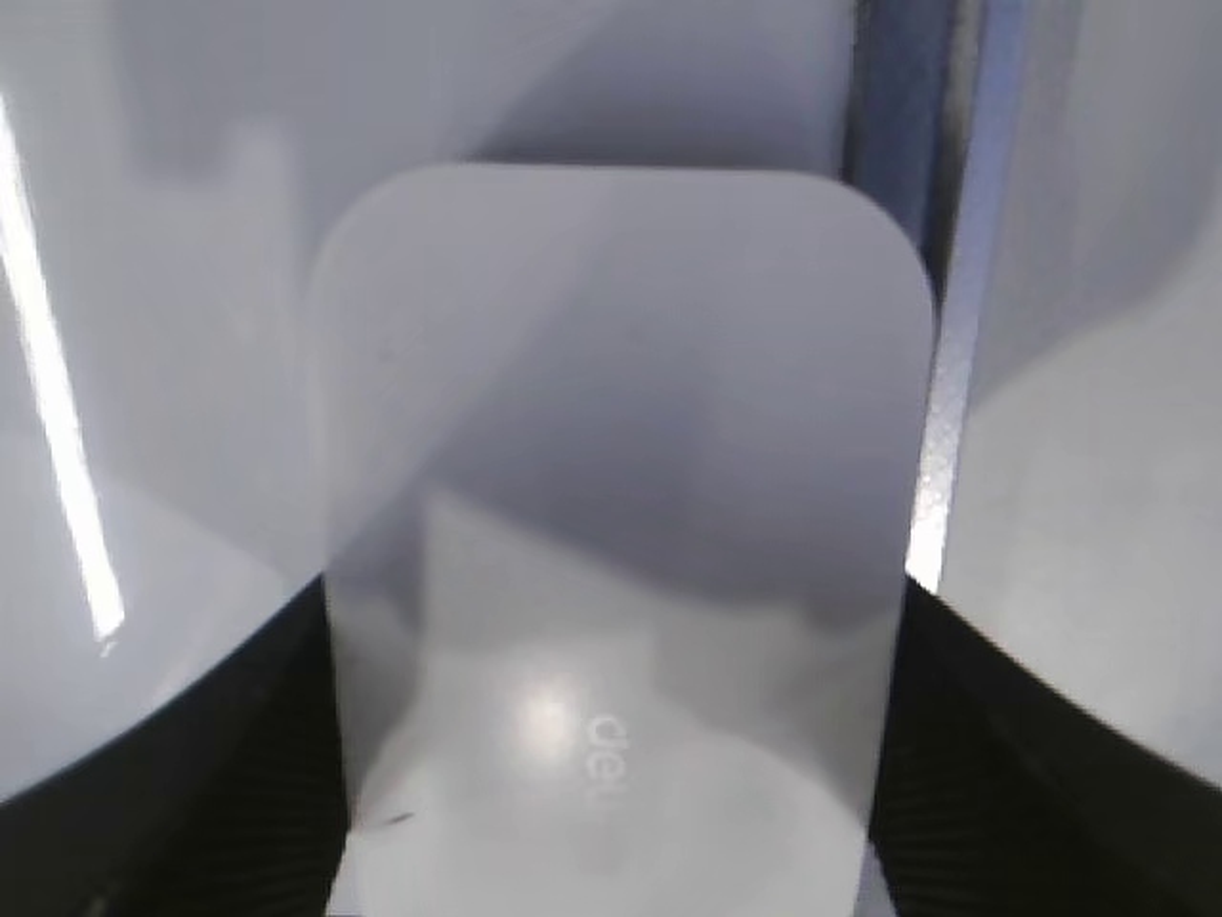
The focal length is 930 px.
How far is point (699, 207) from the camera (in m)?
0.087
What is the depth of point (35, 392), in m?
0.128
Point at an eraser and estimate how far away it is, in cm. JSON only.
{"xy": [611, 553], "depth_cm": 9.5}
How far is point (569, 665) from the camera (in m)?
0.099
